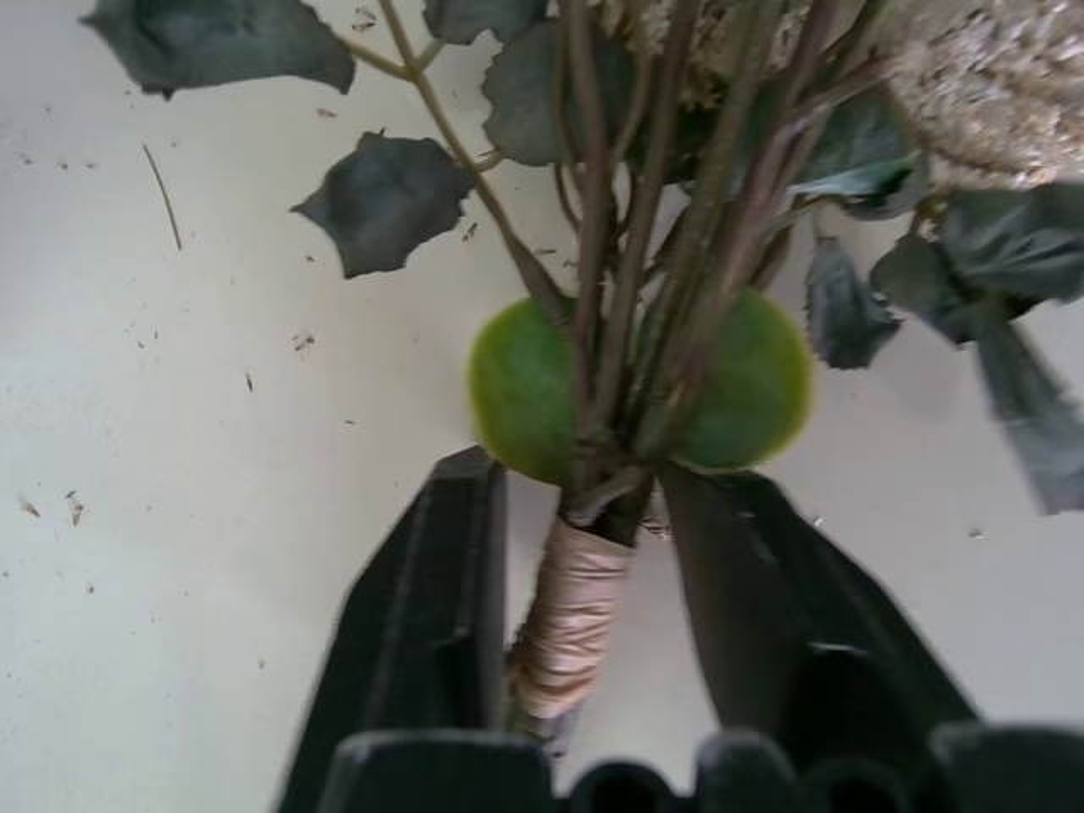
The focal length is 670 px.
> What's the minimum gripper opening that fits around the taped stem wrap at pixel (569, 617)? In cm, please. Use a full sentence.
To fit around the taped stem wrap at pixel (569, 617), the fingers should spread 1.2cm.
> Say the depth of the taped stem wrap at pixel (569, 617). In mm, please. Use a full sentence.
In this image, the depth of the taped stem wrap at pixel (569, 617) is roughly 94mm.
